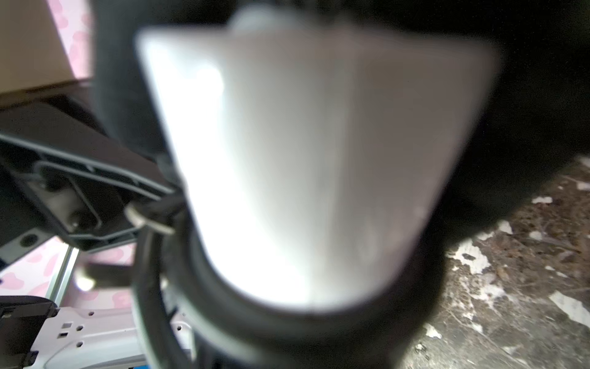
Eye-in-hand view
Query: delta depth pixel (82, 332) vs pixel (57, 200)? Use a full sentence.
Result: From the camera, pixel (82, 332) is more distant than pixel (57, 200) by 16.4 cm.
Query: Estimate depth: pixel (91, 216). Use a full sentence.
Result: Along the camera's viewing axis, pixel (91, 216) is 9.7 cm out.
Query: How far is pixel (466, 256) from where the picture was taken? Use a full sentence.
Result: The z-distance from the camera to pixel (466, 256) is 21.9 cm.
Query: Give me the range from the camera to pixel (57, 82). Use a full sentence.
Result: Relative to the camera, pixel (57, 82) sits at a depth of 9.3 cm.
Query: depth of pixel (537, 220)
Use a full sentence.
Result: The distance between the lens and pixel (537, 220) is 18.7 cm.
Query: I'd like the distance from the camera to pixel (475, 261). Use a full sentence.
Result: Measured from the camera, pixel (475, 261) is 21.3 cm away.
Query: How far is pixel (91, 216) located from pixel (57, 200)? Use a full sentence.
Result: The straight-line distance between pixel (91, 216) and pixel (57, 200) is 1.3 cm.
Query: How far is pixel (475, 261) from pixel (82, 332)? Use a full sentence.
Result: Between pixel (475, 261) and pixel (82, 332), the distance is 46.0 cm.
